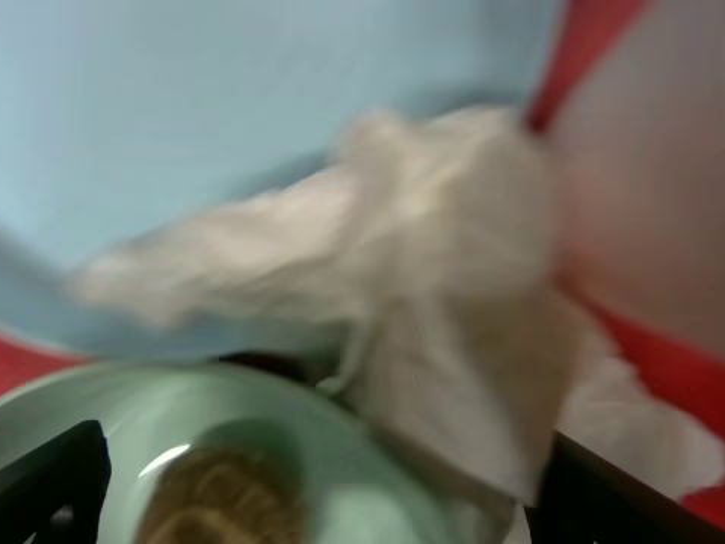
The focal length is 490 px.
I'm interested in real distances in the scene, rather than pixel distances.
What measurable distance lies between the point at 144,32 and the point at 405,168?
0.076 metres

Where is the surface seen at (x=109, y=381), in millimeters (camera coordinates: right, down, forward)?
(-64, 28, 117)

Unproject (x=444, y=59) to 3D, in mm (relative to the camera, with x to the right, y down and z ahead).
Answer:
(20, -53, 123)

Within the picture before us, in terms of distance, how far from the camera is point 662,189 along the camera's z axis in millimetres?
127

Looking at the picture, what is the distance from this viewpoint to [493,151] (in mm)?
121

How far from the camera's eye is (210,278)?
10.9cm

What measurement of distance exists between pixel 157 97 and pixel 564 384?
0.125m

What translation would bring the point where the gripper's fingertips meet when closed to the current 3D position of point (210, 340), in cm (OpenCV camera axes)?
(-2.6, -1.7, 2.0)

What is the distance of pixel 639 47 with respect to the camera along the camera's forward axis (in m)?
0.125

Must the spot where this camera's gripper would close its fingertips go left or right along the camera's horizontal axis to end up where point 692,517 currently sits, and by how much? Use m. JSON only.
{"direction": "right", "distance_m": 0.051}

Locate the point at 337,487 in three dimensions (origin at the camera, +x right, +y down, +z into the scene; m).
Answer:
(-0.006, 0.054, 0.122)

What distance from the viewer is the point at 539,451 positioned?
9.0cm

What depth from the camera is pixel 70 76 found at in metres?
0.121

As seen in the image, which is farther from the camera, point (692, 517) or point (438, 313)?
point (438, 313)

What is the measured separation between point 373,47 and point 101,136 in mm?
74

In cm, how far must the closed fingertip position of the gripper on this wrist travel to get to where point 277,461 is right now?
3.2

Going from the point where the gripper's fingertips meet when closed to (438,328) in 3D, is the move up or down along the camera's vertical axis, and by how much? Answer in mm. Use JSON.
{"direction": "up", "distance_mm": 21}

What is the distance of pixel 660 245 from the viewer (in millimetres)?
128

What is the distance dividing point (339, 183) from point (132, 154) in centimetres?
5.5

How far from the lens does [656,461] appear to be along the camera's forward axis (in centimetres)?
12.6

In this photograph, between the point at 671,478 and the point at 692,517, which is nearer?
the point at 692,517

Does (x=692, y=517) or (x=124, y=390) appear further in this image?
(x=124, y=390)

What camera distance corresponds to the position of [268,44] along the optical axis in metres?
0.122

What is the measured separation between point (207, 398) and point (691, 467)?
120mm
